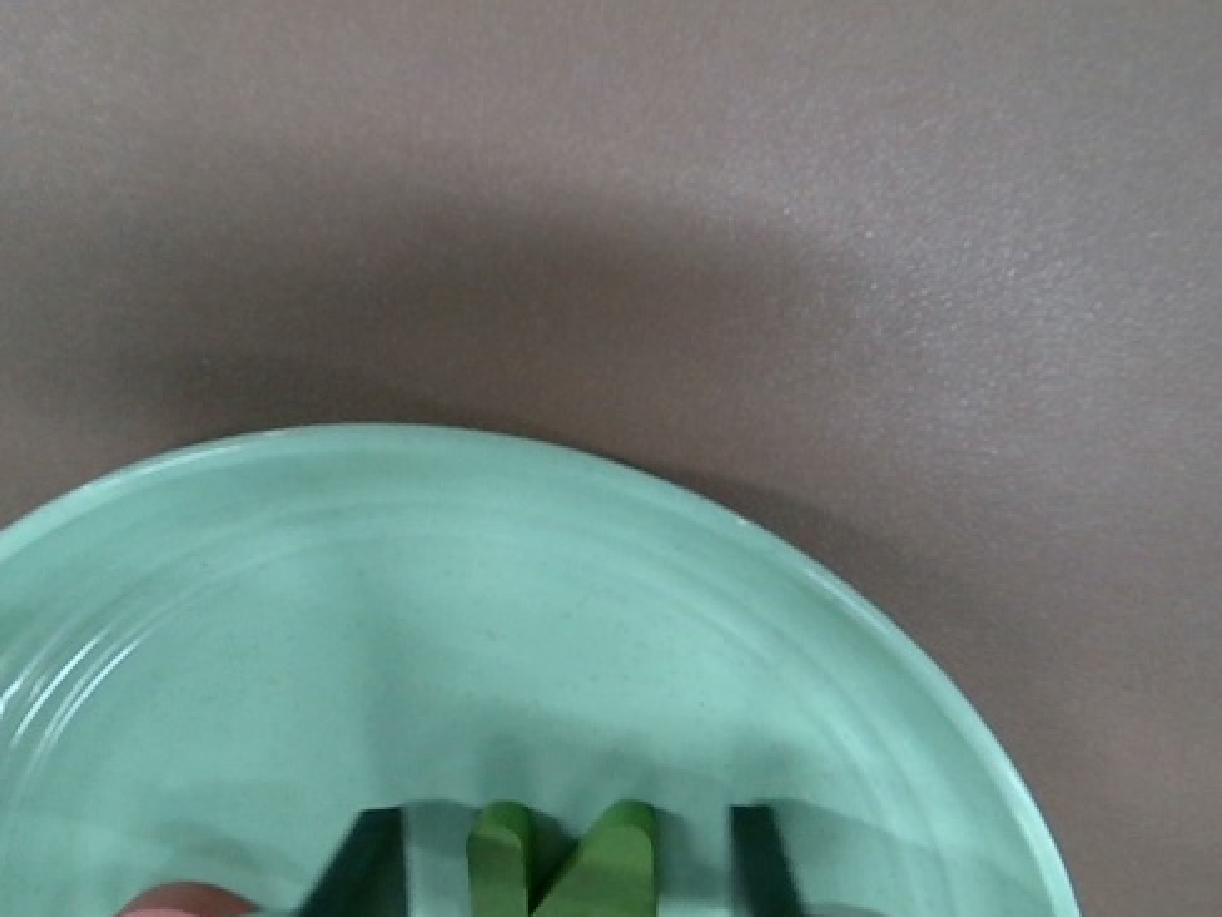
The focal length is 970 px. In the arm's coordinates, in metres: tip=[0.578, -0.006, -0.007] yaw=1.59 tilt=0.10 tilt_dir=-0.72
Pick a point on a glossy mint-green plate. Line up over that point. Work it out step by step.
Glossy mint-green plate: at (259, 637)
Spot straight below the gripper: (564, 855)
Offset right in the image ≈ -0.046 m
Offset up in the image ≈ 0.041 m
Image right, in the arm's axes = (cos(yaw), sin(yaw)) = (cos(1.59), sin(1.59)) = (-0.019, 1.000)
Image up, in the arm's axes = (-sin(yaw), cos(yaw)) = (-1.000, -0.019)
Move = offset right * image right + offset up * image up = -0.046 * (-0.019, 1.000) + 0.041 * (-1.000, -0.019) = (-0.040, -0.047) m
New position = tip + move = (0.578, -0.006) + (-0.040, -0.047) = (0.538, -0.053) m
Length of the move = sqrt((-0.040)^2 + (-0.047)^2) = 0.062 m
Already lined up (within 0.02 m)? 0.062 >= 0.02, so no
